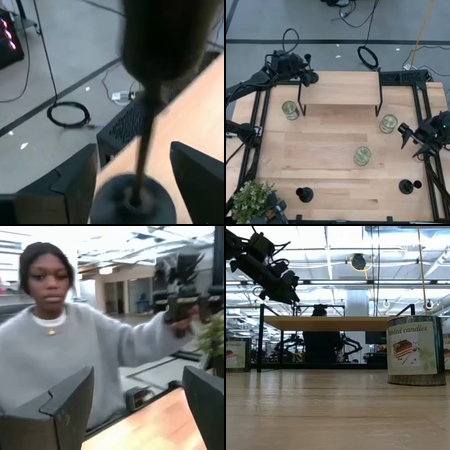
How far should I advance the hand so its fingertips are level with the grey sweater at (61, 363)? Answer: ~36.6 cm
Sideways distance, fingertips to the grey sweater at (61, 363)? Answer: left by 15.6 cm
